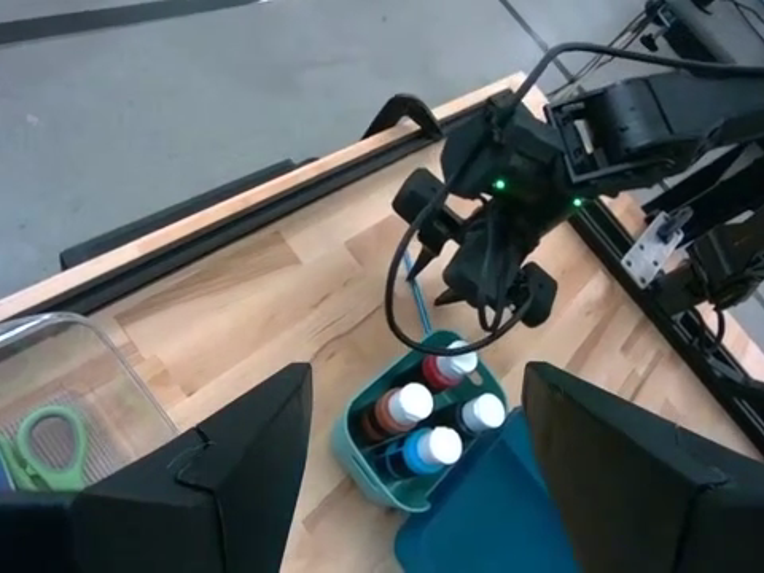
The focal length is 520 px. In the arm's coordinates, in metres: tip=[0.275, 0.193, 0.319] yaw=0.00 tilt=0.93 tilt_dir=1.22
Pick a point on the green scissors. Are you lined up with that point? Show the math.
Green scissors: at (35, 476)
Where the gripper would land if lowered vertically: (196, 516)
Gap right in the picture: about -0.108 m
Gap up in the picture: about 0.018 m
Picture right, in the arm's axes = (cos(yaw), sin(yaw)) = (cos(0.00), sin(0.00)) = (1.000, 0.000)
Picture up, in the arm's axes = (-sin(yaw), cos(yaw)) = (0.000, 1.000)
Move = gap right * picture right + gap up * picture up = -0.108 * (1.000, 0.000) + 0.018 * (0.000, 1.000) = (-0.108, 0.018) m
Goal = tip + move = (0.275, 0.193) + (-0.108, 0.018) = (0.167, 0.211) m
Length of the move = sqrt((-0.108)^2 + 0.018^2) = 0.109 m
Lined up (within 0.02 m)? 0.109 >= 0.02, so no
